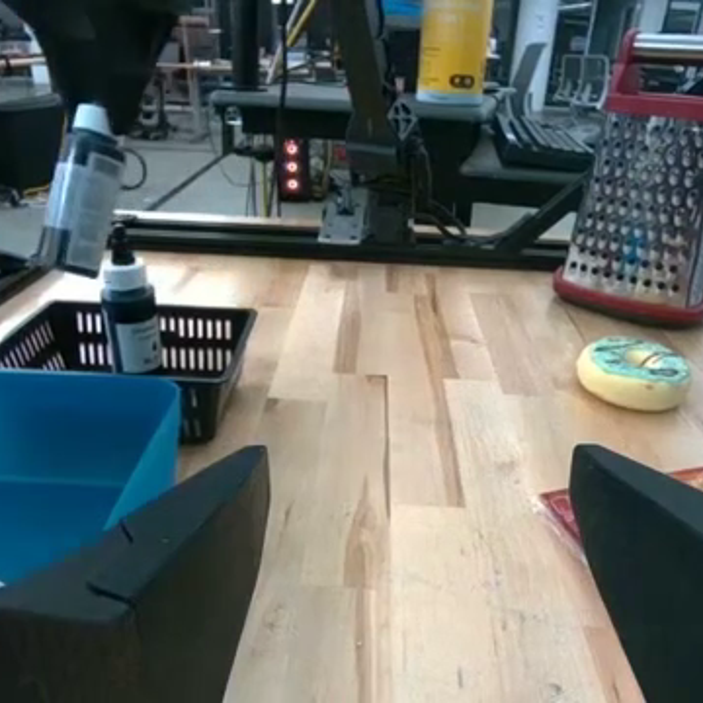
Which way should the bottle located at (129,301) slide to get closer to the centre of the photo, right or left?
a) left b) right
b
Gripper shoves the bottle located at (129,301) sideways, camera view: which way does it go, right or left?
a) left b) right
a
